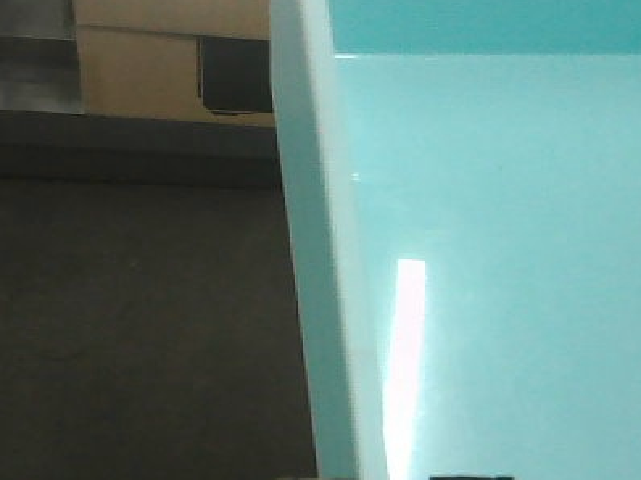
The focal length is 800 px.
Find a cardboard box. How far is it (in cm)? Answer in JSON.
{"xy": [136, 73], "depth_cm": 75.8}
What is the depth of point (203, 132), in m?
0.79
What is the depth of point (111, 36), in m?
0.74
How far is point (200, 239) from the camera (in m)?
0.83
